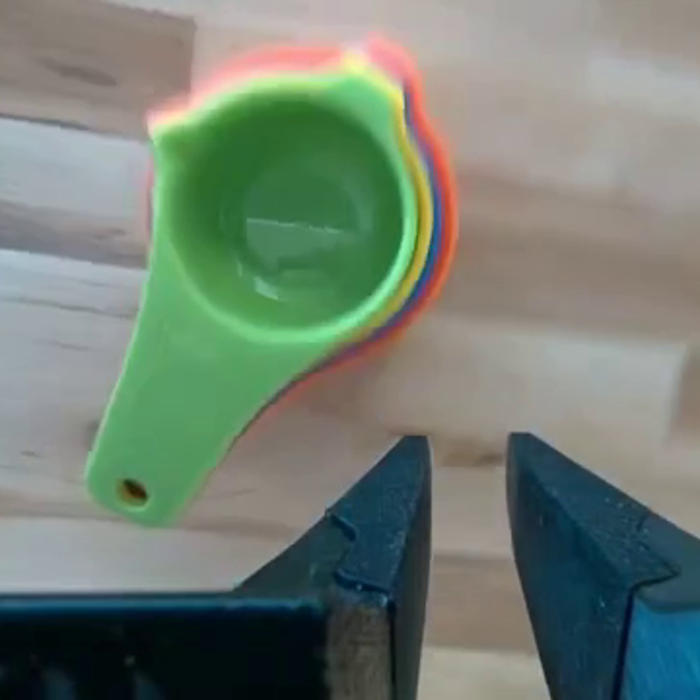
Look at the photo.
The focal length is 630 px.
1. How far are the gripper fingertips from the green measuring cup at (282, 191)?
A) 7.4 centimetres B) 10.9 centimetres C) 5.0 centimetres
B) 10.9 centimetres
